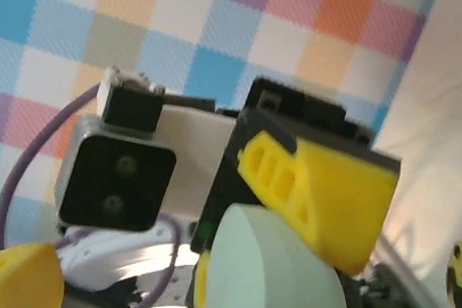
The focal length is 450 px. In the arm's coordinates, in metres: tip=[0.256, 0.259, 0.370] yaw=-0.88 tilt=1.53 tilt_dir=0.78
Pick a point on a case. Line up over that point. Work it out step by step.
Case: pixel (269, 301)
Spot straight below the gripper: right of the image
Error right in the image ~ -0.011 m
Error up in the image ~ 0.001 m
Image right, in the arm's axes = (cos(yaw), sin(yaw)) = (cos(-0.88), sin(-0.88)) = (0.637, -0.771)
Image up, in the arm's axes = (-sin(yaw), cos(yaw)) = (0.771, 0.637)
Move = error right * image right + error up * image up = -0.011 * (0.637, -0.771) + 0.001 * (0.771, 0.637) = (-0.006, 0.009) m
Goal = tip + move = (0.256, 0.259) + (-0.006, 0.009) = (0.250, 0.268) m
Distance to move = sqrt((-0.006)**2 + 0.009**2) = 0.011 m
Lined up before moving (within 0.02 m)? 0.011 < 0.02, so yes
